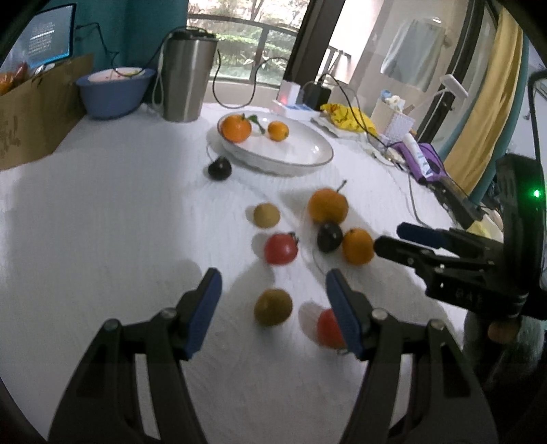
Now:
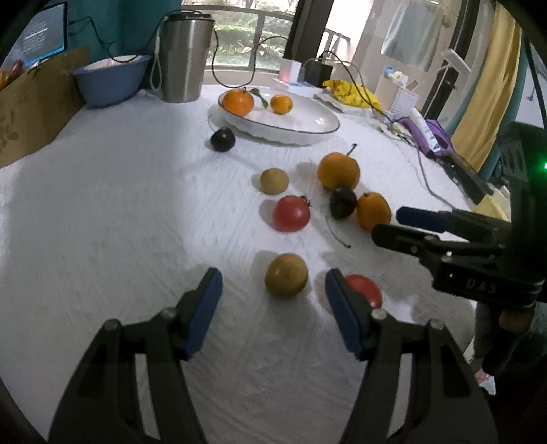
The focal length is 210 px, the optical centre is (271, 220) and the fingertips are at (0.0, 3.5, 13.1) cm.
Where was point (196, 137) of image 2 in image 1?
[194, 163]
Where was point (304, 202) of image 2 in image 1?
[293, 239]
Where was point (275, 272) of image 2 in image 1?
[263, 303]
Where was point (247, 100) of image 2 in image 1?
[245, 127]
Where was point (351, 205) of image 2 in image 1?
[337, 240]
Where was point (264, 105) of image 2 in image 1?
[261, 131]
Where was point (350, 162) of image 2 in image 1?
[339, 198]
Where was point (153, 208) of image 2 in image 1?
[153, 235]
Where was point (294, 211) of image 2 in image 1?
[283, 247]
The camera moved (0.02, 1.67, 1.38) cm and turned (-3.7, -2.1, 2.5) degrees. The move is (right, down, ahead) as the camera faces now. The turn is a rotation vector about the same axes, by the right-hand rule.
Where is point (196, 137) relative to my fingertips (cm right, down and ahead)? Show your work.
Same point in image 1: (194, 163)
Lens distortion: too large to triangulate
Depth by eye ~ 22.0 cm
Right of the camera ~ -8.8 cm
Down from the camera ~ -9.7 cm
Offset = (right, down, depth) - fingertips = (-8.8, -9.7, 22.0) - (0.0, 3.5, 13.1) = (-8.8, -13.2, 8.9) cm
Between the fingers? no
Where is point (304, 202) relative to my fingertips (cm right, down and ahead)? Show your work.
Same point in image 1: (293, 239)
Lens distortion: small
Without the rotation = (293, 239) rotated by (3.7, 2.1, -2.5) degrees = (301, 224)
Disparity in y = 224 - 202 = 22 px
Pixels from centre = 224 - 220 = 4 px
Depth = (focal length * move down - pixels from centre * move ahead) / disparity = (210 * 1.67 - 4 * 1.38) / 22 = (350.7 - 5.52) / 22 = 345.18 / 22 = 15.7 cm
Right of the camera = (x - centre x) * depth / focal length = (304 - 271) * 15.7 / 210 = 2.5 cm
Down from the camera = (y - centre y) * depth / focal length = (202 - 220) * 15.7 / 210 = -1.3 cm
Offset = (right, down, depth) - fingertips = (2.5, -1.3, 15.7) - (0.0, 3.5, 13.1) = (2.5, -4.8, 2.6) cm
Between the fingers? no
